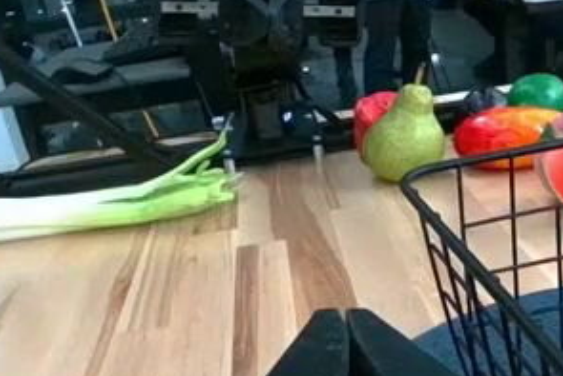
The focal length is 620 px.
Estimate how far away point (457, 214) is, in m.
0.540
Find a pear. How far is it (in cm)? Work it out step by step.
Position in the image: (405, 140)
Edge pixels: (364, 151), (434, 116)
Apparent span = √((434 − 364)² + (151 − 116)²) = 78 px
True span ≈ 7.6 cm
Depth = focal length × true span ÷ apparent span = 620 × 7.6 ÷ 78 = 60.4 cm
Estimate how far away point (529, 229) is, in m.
0.497
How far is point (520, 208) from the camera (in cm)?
53.4
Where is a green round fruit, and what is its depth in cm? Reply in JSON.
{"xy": [541, 92], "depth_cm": 67.5}
